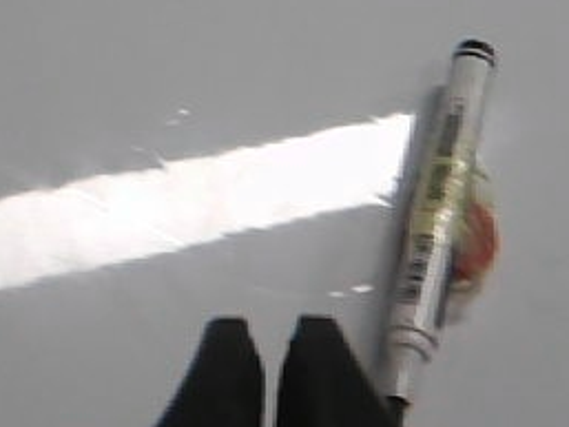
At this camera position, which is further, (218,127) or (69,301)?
(218,127)

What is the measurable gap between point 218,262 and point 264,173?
0.035 m

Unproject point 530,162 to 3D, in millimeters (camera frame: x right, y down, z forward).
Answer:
(85, -18, 380)

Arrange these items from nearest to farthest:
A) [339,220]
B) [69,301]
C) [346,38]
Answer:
1. [69,301]
2. [339,220]
3. [346,38]

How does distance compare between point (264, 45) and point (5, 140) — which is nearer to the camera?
point (5, 140)

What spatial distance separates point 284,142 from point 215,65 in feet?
0.116

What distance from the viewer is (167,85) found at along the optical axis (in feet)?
1.158

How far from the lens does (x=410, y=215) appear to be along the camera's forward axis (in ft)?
1.171

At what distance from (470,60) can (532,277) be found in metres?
0.074

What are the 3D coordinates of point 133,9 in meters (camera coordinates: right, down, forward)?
(-0.051, -0.068, 0.361)

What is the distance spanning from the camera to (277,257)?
338mm

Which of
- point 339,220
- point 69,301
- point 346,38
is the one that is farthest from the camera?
point 346,38

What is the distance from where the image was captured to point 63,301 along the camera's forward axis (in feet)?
1.035

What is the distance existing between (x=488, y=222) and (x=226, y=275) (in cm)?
8.7

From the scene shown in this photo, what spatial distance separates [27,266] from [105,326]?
2.8cm

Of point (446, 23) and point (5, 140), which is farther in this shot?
point (446, 23)

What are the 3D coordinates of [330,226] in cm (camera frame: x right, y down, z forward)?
(1.5, 0.4, 34.7)

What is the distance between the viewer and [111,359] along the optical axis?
1.026 feet

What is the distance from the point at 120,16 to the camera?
359 millimetres

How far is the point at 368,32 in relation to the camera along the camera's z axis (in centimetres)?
38.4

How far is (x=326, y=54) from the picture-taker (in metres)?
0.375

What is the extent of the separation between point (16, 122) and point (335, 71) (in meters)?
0.109

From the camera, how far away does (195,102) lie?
0.353 metres
